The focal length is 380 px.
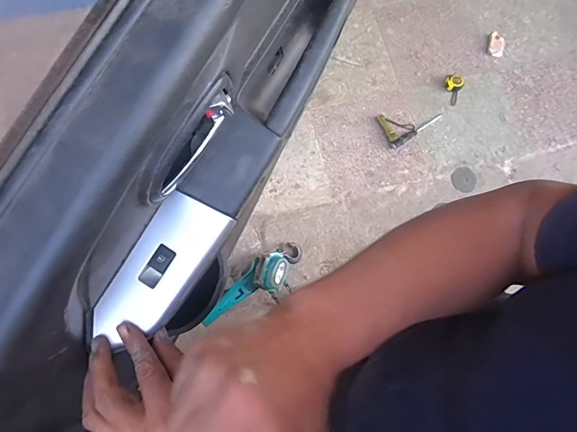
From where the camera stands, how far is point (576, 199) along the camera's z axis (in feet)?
1.038

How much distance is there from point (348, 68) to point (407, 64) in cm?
24.6

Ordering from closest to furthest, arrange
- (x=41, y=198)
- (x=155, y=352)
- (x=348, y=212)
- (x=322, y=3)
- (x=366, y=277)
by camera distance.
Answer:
(x=41, y=198)
(x=366, y=277)
(x=155, y=352)
(x=322, y=3)
(x=348, y=212)

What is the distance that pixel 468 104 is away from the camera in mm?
1546

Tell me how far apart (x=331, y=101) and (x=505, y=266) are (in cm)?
130.4

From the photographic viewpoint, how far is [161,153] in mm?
307

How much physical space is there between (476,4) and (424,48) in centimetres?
33.7

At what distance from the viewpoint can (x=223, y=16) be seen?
275mm

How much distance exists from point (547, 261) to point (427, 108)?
1.349 m

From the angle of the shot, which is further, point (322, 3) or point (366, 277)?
point (322, 3)

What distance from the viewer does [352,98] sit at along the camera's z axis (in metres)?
1.540

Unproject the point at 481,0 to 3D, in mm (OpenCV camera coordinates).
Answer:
(829, -932, 1652)

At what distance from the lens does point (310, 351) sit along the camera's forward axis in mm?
271

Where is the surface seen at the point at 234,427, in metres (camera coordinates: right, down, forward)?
(-0.030, 0.113, 0.215)

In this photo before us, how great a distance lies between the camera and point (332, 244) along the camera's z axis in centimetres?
146.4

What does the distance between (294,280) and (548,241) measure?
112.6cm

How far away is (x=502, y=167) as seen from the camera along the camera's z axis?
1525 mm

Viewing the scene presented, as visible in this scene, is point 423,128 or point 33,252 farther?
point 423,128

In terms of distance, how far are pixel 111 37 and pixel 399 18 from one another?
165.8cm

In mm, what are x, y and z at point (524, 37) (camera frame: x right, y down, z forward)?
(971, -747, 1616)

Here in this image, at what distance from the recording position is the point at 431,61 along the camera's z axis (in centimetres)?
158.7

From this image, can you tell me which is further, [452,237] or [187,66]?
[452,237]

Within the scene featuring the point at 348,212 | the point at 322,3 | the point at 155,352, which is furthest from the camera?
the point at 348,212
